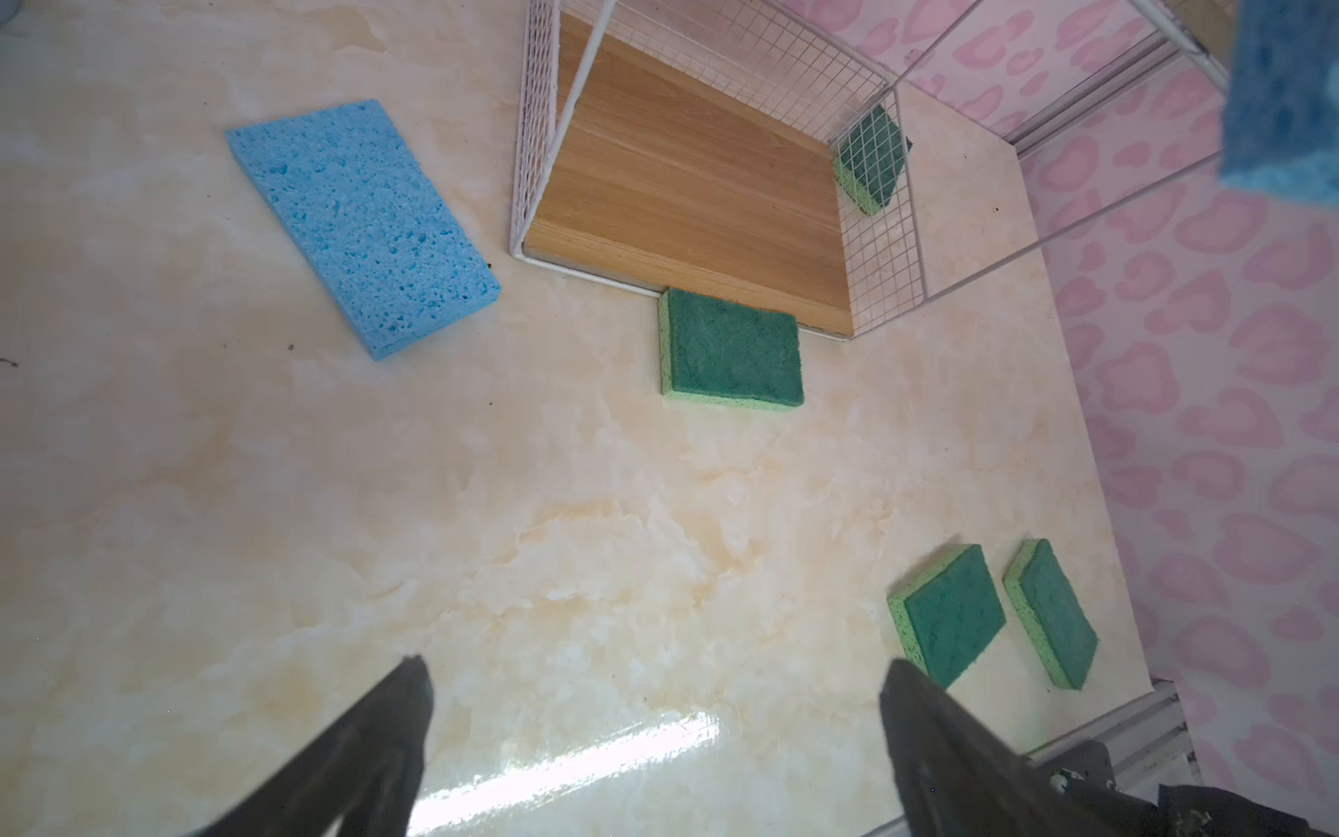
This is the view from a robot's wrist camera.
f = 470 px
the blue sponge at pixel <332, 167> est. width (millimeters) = 75
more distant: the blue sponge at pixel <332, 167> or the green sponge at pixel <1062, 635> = green sponge
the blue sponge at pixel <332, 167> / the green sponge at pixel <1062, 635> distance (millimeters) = 677
